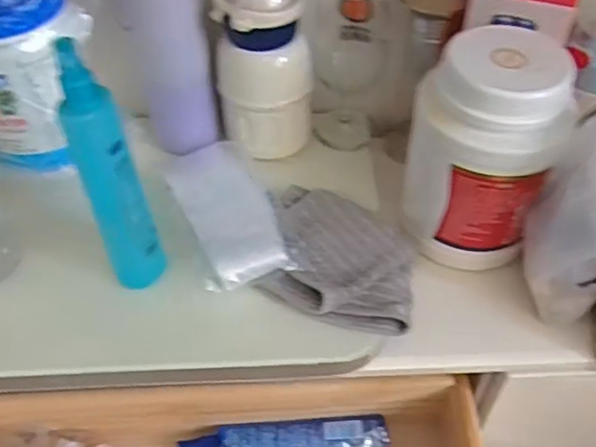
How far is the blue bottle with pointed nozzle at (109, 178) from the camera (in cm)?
44.2
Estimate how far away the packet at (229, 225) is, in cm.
55.5
